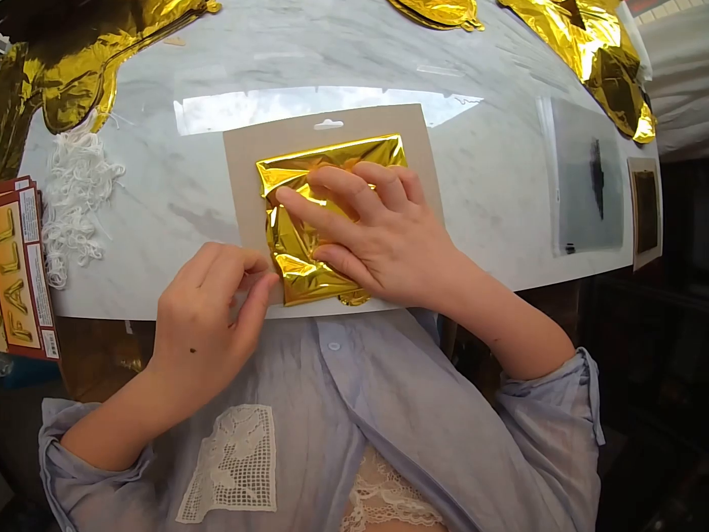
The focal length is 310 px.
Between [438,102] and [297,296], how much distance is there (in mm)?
240

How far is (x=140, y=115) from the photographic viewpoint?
0.732 ft

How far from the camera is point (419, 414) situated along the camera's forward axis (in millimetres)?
233

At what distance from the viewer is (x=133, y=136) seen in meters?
0.226

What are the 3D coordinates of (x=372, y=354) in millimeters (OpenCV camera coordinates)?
(20, 89, 304)

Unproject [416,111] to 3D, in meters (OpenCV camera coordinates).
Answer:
(0.066, -0.151, 0.280)

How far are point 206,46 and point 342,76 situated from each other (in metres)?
0.142

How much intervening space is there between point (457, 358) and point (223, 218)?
2.511ft

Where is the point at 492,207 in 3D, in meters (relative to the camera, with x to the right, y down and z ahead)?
(0.150, -0.060, 0.310)

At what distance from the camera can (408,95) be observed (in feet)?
0.905

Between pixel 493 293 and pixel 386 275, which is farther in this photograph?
pixel 493 293

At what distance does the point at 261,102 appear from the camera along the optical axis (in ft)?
0.813

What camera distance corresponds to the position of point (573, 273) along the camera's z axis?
0.359m

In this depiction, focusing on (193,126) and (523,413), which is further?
(523,413)

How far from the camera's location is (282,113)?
252 millimetres

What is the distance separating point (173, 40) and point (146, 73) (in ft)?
0.150

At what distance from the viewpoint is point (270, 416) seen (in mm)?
221

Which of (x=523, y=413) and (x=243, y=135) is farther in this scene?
(x=523, y=413)

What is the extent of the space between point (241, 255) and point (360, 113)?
0.568 ft

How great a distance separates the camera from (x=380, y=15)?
0.840ft

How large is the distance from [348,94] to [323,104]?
27mm
